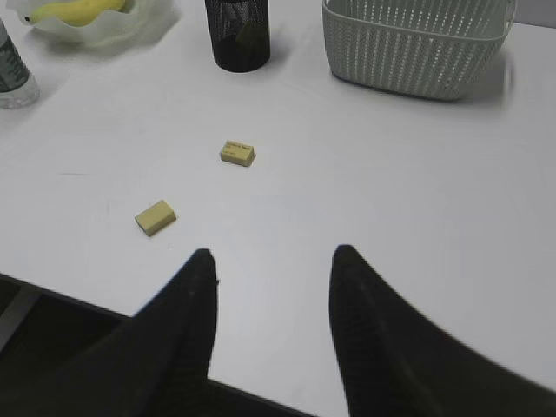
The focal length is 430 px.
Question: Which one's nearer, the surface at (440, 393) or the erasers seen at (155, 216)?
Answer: surface at (440, 393)

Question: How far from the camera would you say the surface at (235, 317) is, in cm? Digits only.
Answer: 34.6

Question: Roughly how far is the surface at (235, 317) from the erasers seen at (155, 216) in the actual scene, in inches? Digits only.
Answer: 4.8

